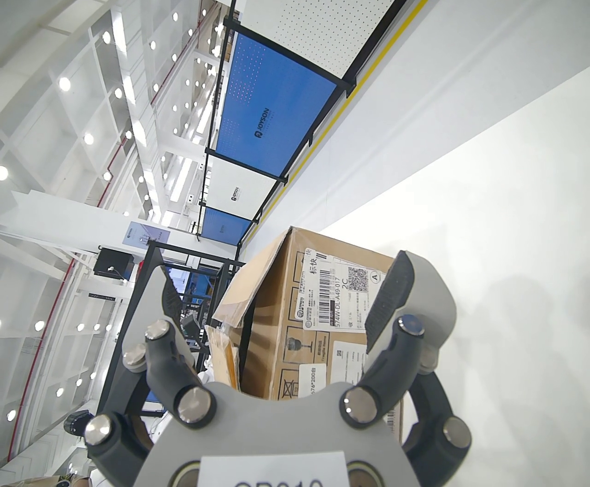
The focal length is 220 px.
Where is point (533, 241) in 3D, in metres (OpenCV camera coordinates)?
(0.204, -0.004, 0.173)

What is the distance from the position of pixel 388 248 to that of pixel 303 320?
18.0 centimetres

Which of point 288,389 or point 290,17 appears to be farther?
point 290,17

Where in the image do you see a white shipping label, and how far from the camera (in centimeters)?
(339, 294), 24.0 centimeters

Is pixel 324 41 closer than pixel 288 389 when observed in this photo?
No

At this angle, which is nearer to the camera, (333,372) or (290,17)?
(333,372)

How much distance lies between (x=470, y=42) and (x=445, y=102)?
29.3 cm

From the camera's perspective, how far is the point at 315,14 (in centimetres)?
151.5

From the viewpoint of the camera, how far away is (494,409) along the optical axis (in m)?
0.17

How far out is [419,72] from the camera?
117.3 centimetres

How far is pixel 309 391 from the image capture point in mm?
207

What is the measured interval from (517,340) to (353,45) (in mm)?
2265

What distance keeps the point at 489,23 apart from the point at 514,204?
1.29m

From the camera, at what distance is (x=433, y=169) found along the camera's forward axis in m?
0.28

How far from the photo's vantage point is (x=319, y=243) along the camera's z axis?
9.59 inches

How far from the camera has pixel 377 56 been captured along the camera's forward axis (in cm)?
164.3

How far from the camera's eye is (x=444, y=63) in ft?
3.33

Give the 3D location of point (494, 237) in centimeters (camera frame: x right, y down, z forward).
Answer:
(19.5, -0.8, 20.3)
